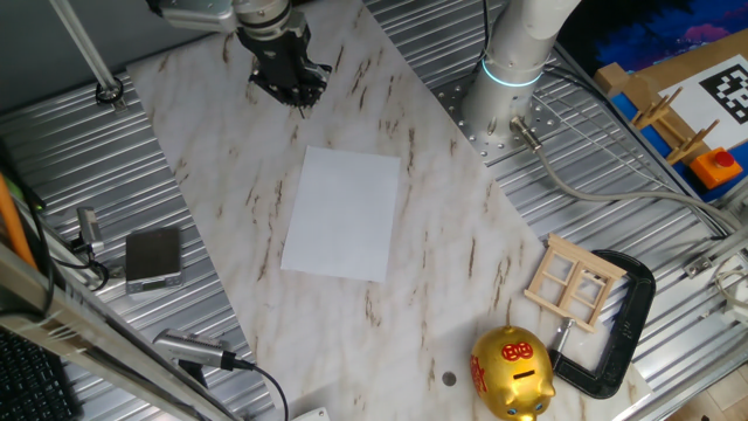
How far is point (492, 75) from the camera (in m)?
1.082
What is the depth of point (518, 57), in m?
1.012
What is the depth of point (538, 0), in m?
0.876
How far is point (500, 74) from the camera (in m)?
1.064
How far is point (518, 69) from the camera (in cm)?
103.7
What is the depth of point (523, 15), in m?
0.926
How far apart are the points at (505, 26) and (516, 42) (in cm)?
3.5
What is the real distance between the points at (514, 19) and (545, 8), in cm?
6.8
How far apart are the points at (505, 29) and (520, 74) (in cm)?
10.1
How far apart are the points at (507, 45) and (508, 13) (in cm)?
6.0
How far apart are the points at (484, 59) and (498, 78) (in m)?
0.053
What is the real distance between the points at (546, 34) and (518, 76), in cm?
10.8
